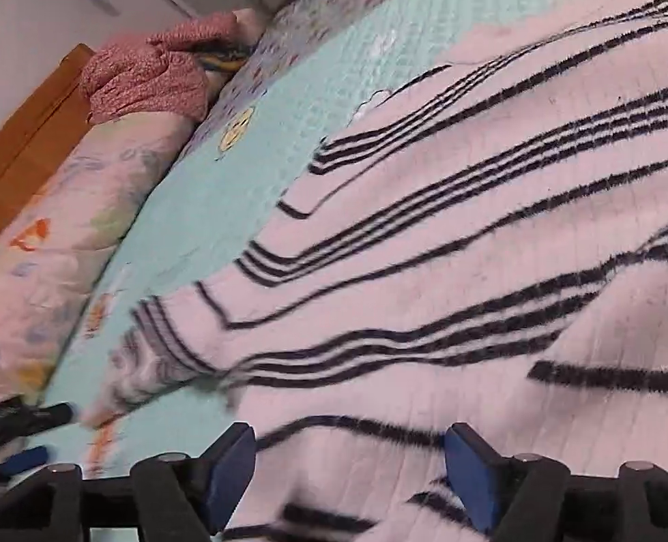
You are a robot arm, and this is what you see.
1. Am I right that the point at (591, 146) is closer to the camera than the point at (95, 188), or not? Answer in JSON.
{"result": true}
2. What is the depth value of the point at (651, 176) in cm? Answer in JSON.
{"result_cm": 14.1}
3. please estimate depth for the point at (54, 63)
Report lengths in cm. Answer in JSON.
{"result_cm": 174.7}
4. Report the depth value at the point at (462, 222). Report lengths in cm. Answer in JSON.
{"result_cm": 20.4}
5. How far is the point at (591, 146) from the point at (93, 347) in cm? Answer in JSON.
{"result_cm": 77.0}
